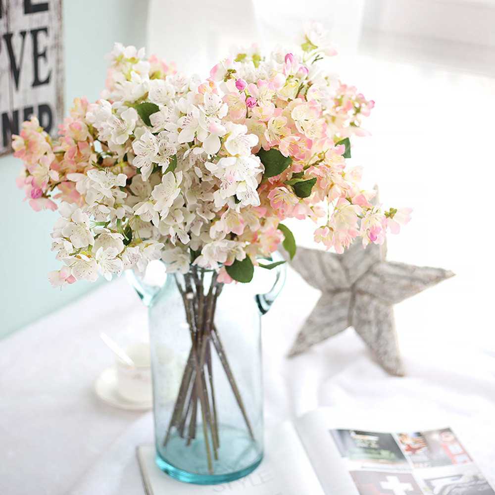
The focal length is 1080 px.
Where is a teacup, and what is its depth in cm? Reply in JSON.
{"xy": [135, 374], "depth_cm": 137.3}
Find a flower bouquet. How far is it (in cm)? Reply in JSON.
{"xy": [203, 200], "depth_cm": 108.0}
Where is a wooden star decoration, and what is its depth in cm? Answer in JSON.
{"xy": [360, 297], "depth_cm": 148.2}
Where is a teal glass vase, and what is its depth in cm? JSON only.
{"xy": [208, 371], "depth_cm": 121.4}
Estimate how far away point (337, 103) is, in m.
1.165
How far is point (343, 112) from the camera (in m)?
1.157
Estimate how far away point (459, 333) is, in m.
1.579
